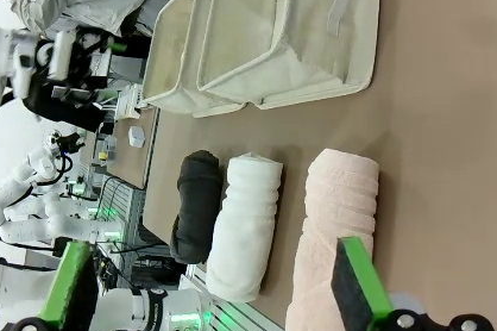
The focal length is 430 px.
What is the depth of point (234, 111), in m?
0.828
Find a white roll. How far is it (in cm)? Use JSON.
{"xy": [241, 242], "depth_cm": 58.5}
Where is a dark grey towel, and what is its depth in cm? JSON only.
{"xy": [200, 182], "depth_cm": 77.9}
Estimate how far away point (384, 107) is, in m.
0.470
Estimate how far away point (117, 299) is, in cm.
100.9
